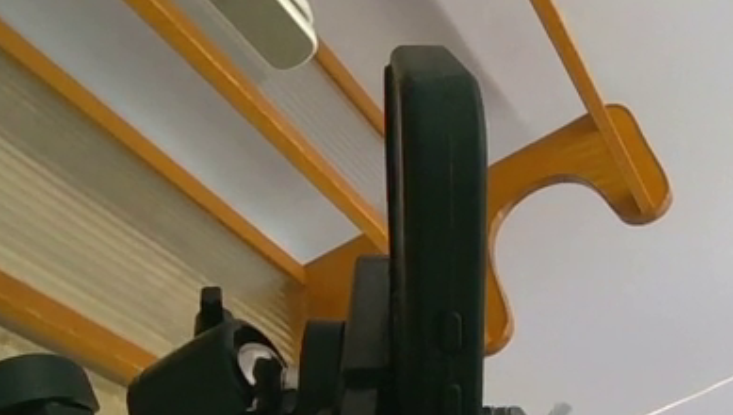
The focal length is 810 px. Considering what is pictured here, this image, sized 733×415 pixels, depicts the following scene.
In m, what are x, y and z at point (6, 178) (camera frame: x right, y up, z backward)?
(-0.188, 0.014, -0.457)

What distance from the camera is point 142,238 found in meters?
0.54

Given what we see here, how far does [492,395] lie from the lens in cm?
97.0

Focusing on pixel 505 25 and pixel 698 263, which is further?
pixel 698 263

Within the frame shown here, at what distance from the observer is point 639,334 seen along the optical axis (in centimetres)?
92.8

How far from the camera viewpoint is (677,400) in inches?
42.15

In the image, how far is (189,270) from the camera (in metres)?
0.56

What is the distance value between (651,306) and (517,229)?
0.24 meters

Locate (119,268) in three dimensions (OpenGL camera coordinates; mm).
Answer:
(-144, -38, -501)

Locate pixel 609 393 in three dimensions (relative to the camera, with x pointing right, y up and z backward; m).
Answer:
(0.321, -0.245, -1.023)

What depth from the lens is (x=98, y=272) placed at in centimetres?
48.2

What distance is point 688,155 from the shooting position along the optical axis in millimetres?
712

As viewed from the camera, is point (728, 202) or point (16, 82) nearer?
point (16, 82)

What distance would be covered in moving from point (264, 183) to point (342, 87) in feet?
0.43

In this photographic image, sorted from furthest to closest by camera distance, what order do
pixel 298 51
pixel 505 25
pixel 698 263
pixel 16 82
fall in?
pixel 698 263
pixel 505 25
pixel 16 82
pixel 298 51

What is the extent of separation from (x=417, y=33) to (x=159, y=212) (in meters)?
0.21

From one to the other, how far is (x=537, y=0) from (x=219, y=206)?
0.30m

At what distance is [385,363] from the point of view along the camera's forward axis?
13.3 cm

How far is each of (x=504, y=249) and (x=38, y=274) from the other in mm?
447

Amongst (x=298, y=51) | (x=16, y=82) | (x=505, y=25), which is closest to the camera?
(x=298, y=51)

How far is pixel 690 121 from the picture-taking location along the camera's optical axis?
26.80 inches

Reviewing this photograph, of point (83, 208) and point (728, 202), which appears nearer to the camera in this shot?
point (83, 208)

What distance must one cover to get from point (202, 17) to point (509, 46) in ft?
0.85
